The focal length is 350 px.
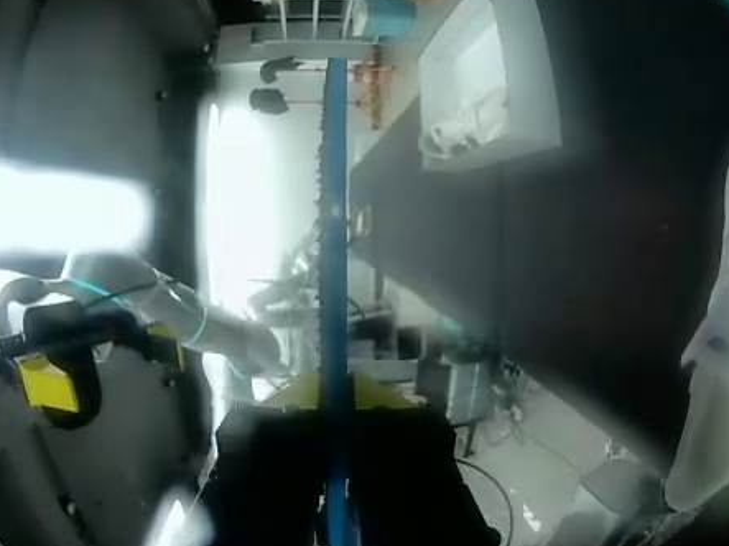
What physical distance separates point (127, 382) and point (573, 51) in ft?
14.704

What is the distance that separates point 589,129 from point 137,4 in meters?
4.552

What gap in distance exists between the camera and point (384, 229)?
167.2 centimetres

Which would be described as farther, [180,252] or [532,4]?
[180,252]

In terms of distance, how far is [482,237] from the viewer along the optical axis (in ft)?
2.362

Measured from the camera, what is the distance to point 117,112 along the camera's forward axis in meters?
2.838

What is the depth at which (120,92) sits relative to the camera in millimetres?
2791

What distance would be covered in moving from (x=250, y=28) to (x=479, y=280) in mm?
5348

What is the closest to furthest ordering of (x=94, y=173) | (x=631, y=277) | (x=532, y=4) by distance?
(x=631, y=277) < (x=532, y=4) < (x=94, y=173)

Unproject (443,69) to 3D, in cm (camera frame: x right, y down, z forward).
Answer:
(19.0, -46.2, 68.8)

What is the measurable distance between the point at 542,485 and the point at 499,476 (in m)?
0.484

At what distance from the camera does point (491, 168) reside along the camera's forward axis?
2.151 ft

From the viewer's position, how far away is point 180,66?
13.171 feet

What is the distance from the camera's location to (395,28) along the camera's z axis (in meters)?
3.127

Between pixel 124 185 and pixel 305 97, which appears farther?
pixel 305 97

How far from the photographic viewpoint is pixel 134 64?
2.902m

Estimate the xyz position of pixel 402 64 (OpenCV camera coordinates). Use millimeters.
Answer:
(481, -2418, 3537)
